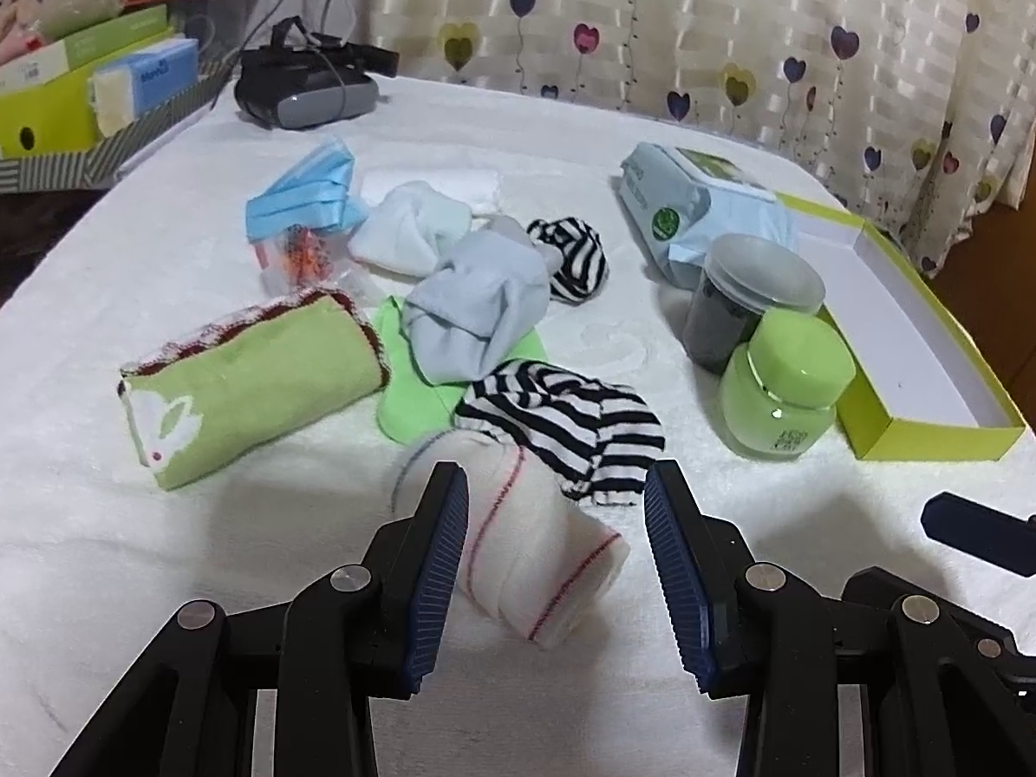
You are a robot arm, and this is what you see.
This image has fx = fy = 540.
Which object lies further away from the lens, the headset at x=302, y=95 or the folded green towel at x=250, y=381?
headset
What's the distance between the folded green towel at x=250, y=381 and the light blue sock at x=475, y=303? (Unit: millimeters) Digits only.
99
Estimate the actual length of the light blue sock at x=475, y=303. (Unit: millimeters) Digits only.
77
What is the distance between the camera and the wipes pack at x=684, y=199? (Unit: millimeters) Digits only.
333
